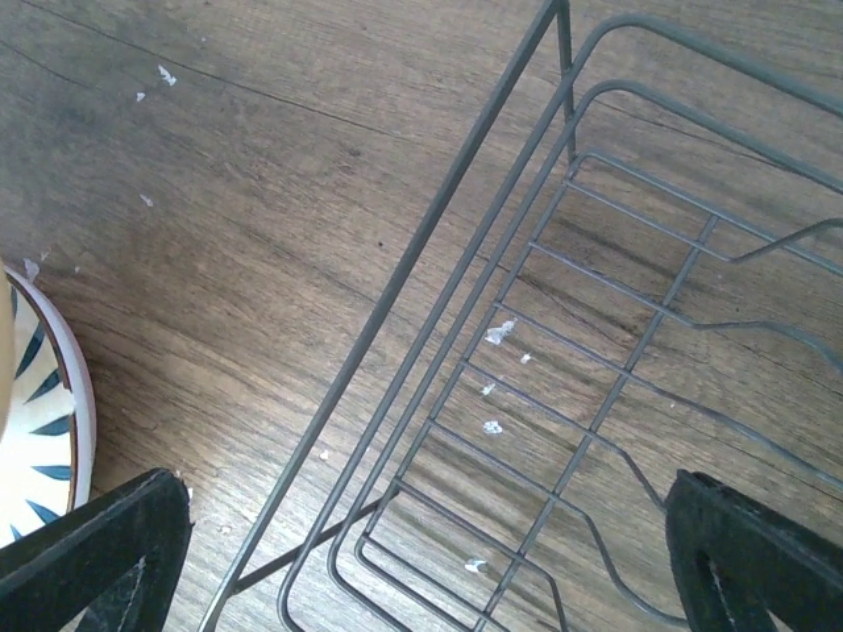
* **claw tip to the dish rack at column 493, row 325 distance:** 15.6 centimetres.
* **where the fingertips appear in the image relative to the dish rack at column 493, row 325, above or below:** Below.
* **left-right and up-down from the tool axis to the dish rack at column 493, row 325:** Right by 3.2 centimetres, then down by 3.6 centimetres.
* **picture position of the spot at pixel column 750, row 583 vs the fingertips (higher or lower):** Lower.
